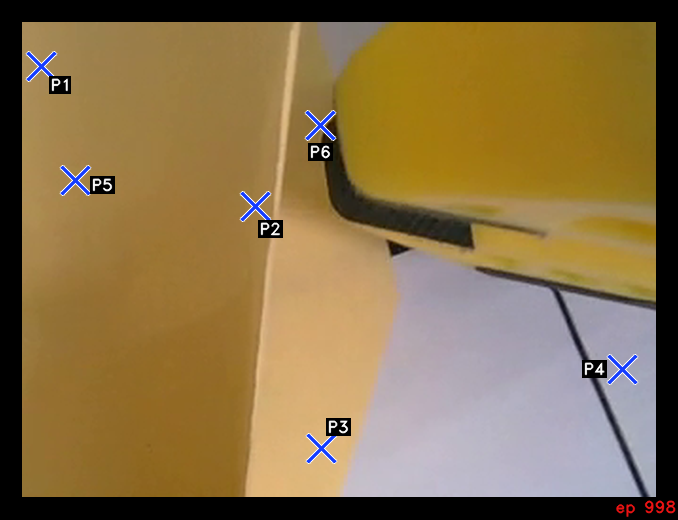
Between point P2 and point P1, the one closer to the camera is point P1.
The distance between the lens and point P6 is 0.15m.
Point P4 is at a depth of 0.21m.
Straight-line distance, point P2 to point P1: 0.04m.
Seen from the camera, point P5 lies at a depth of 0.11m.
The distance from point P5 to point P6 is 0.06m.
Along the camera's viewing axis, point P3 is 0.13m out.
